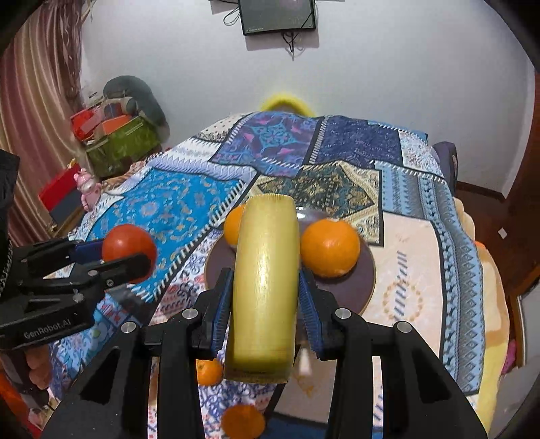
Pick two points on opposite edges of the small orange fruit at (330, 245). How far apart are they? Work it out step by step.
True span: about 6.2 cm
Opposite edges: (330, 218), (330, 277)
Span in pixels = 277 - 218 = 59 px
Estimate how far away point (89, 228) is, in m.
0.288
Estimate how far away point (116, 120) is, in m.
1.013
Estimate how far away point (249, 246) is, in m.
0.112
